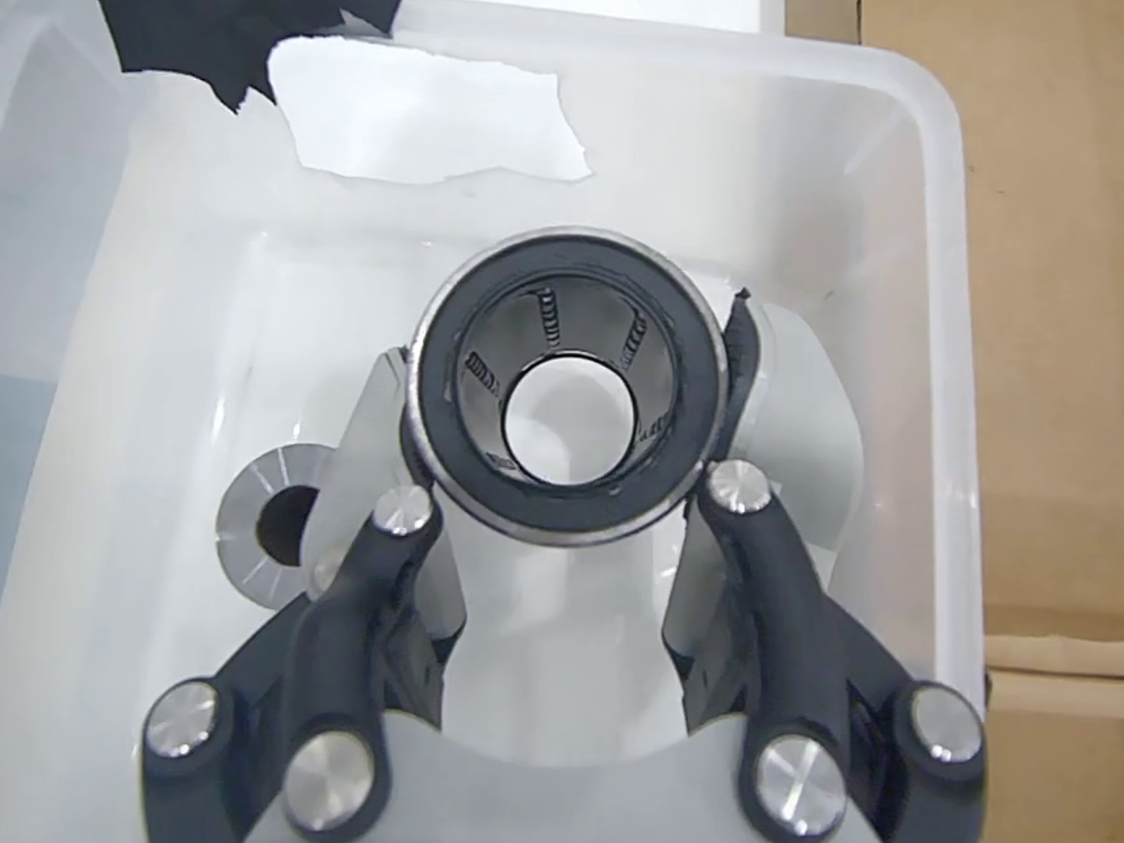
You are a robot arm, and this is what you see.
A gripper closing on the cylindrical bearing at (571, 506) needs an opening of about 5.1 centimetres.
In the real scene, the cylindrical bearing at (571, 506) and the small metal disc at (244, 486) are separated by 9.3 centimetres, point to point.
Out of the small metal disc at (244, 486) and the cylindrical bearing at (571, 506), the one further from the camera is the small metal disc.
